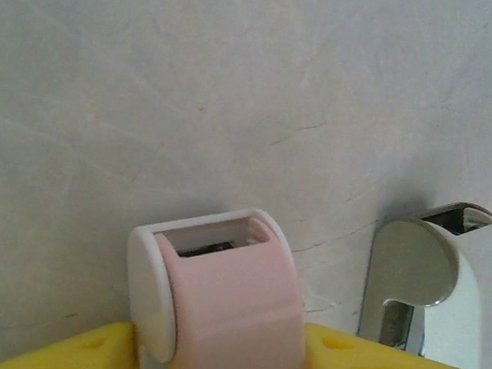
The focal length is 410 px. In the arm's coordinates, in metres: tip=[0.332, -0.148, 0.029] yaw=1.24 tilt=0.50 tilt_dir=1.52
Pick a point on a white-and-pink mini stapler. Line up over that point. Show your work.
White-and-pink mini stapler: at (226, 293)
Going straight down, the gripper lands at: (213, 344)
Offset right in the image ≈ -0.005 m, ignoring height (the point only appears right of the landing spot because of the viewpoint)
Offset up in the image ≈ 0.023 m
Image right, in the arm's axes = (cos(yaw), sin(yaw)) = (cos(1.24), sin(1.24)) = (0.325, 0.946)
Image up, in the arm's axes = (-sin(yaw), cos(yaw)) = (-0.946, 0.325)
Move = offset right × image right + offset up × image up = -0.005 × (0.325, 0.946) + 0.023 × (-0.946, 0.325) = (-0.023, 0.003) m
Goal = tip + move = (0.332, -0.148) + (-0.023, 0.003) = (0.309, -0.145) m
Length of the move = √((-0.023)² + 0.003²) = 0.023 m
Lined up before the move (within 0.02 m)? 0.023 ≥ 0.02, so no
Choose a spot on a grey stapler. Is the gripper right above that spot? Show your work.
Grey stapler: at (443, 281)
Going straight down, the gripper lands at: (213, 344)
Offset right in the image ≈ 0.060 m
Offset up in the image ≈ 0.007 m
Image right, in the arm's axes = (cos(yaw), sin(yaw)) = (cos(1.24), sin(1.24)) = (0.325, 0.946)
Image up, in the arm's axes = (-sin(yaw), cos(yaw)) = (-0.946, 0.325)
Move = offset right × image right + offset up × image up = 0.060 × (0.325, 0.946) + 0.007 × (-0.946, 0.325) = (0.013, 0.059) m
Goal = tip + move = (0.332, -0.148) + (0.013, 0.059) = (0.345, -0.089) m
Length of the move = √(0.013² + 0.059²) = 0.060 m
Lined up (within 0.02 m)? 0.060 ≥ 0.02, so no
